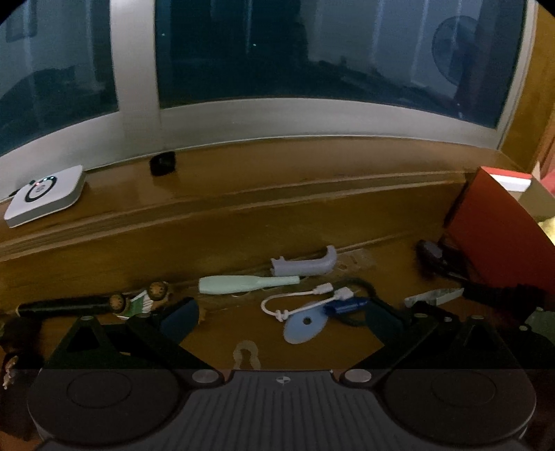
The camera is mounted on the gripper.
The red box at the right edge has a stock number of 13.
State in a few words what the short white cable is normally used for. Charging or connecting devices
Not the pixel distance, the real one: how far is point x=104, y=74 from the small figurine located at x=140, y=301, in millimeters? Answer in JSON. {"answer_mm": 236}
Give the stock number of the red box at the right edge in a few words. Stock number 13
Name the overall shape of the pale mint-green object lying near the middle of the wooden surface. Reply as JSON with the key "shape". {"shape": "long and narrow"}
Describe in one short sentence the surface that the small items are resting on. They are resting on a brown wooden surface.
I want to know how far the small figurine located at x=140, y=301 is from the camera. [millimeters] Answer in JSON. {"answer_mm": 195}
